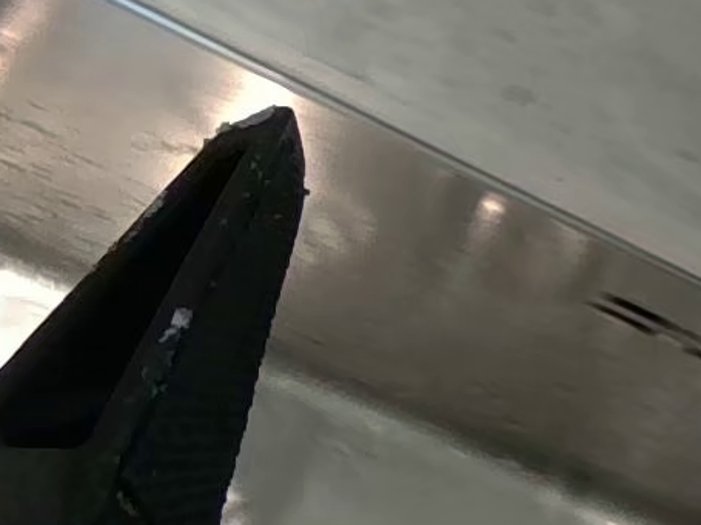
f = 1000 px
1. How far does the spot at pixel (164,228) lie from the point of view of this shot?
10.7 cm.
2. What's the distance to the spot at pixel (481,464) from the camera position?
39.2 cm.
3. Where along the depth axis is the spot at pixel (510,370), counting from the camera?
29.5 cm.
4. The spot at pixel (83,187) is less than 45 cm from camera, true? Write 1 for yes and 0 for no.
1
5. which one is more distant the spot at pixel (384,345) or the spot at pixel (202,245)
The spot at pixel (384,345).
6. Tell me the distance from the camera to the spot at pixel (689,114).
20.6 cm.
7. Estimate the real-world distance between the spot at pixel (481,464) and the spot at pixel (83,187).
18.4 cm.
